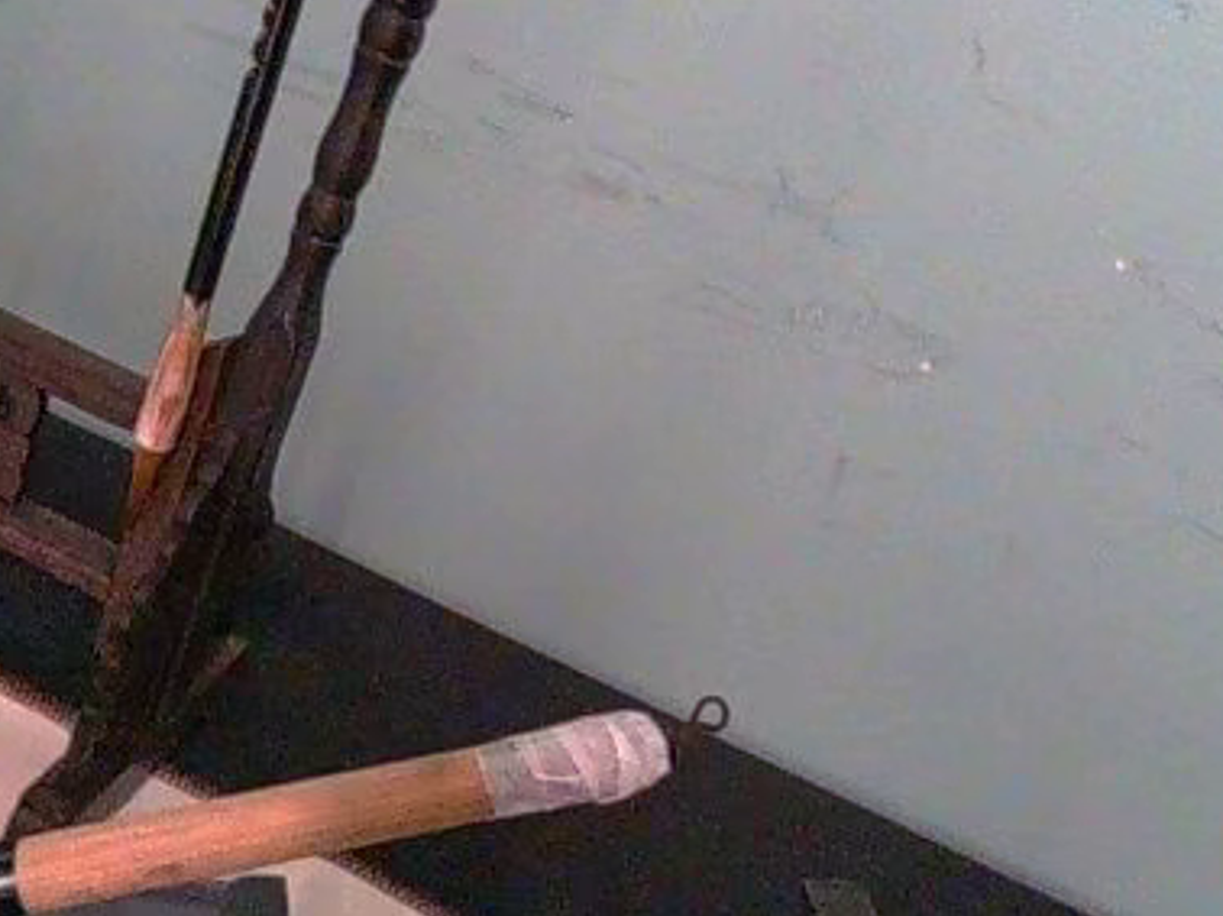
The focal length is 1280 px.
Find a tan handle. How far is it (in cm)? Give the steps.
Location: (606, 755)
Endpoints: (17, 874), (665, 746)
Apparent size = sqrt((665 - 17)^2 + (874 - 746)^2) = 661 px
Physical size: about 11.5 cm
Distance = focal length * physical size / apparent size = 1280 * 11.5 / 661 = 22.3 cm
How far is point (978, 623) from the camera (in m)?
0.437
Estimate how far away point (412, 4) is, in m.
0.257
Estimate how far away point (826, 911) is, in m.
0.156
